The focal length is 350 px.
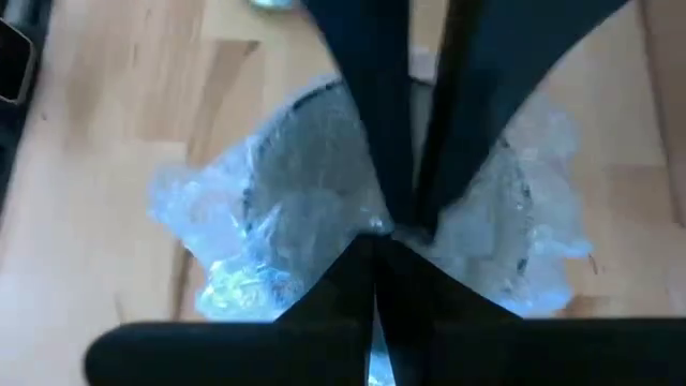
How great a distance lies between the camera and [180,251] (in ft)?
0.607

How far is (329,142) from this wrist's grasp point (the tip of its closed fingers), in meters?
0.039

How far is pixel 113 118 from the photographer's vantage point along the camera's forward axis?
20.0 centimetres

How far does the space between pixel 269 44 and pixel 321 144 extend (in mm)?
131

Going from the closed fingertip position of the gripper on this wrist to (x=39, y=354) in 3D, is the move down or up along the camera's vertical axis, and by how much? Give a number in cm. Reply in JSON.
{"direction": "down", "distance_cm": 6.1}

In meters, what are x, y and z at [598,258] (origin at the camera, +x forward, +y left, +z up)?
(0.193, -0.144, -0.036)

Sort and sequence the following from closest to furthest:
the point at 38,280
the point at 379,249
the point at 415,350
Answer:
the point at 415,350, the point at 379,249, the point at 38,280

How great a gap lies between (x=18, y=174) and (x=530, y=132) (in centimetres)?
29.4

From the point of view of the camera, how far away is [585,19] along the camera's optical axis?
0.146 feet

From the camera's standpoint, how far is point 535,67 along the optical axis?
0.049m

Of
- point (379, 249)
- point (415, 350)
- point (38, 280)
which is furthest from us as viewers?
point (38, 280)

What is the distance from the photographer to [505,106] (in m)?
0.054

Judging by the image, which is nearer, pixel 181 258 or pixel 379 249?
pixel 379 249

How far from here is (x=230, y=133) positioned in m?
0.201

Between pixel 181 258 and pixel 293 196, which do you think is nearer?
pixel 293 196

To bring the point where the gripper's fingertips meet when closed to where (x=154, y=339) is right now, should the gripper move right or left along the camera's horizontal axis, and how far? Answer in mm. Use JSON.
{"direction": "left", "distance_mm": 29}

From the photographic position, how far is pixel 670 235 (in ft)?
0.650

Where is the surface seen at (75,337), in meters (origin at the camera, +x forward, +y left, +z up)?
(0.172, 0.134, -0.072)

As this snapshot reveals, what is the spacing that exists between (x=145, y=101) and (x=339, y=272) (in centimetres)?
18.5

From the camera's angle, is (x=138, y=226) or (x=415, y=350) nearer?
(x=415, y=350)

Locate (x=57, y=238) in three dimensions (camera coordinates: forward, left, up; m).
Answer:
(0.182, 0.151, -0.023)

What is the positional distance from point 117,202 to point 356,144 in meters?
0.149

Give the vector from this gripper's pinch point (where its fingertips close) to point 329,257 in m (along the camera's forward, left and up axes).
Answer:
(0.002, 0.015, -0.002)

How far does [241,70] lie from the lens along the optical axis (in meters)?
0.210

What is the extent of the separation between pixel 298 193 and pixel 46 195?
0.539ft

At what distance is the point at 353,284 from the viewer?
7.2 cm
